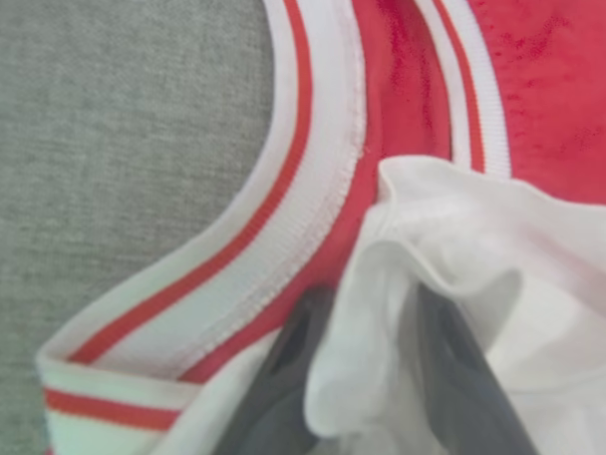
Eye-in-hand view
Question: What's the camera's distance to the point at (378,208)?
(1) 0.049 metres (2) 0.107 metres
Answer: 2

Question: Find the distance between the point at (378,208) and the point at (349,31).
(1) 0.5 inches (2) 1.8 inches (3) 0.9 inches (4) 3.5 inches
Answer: 2

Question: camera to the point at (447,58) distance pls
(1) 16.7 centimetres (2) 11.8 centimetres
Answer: 2

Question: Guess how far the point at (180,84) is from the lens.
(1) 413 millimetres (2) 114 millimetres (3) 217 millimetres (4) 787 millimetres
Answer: 2

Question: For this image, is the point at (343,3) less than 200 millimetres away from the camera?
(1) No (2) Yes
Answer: 2

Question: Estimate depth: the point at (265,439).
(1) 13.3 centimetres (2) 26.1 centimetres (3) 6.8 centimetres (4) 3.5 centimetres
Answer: 3

